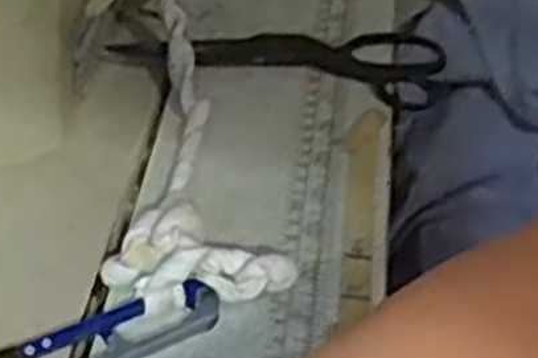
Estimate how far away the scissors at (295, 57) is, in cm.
55.7
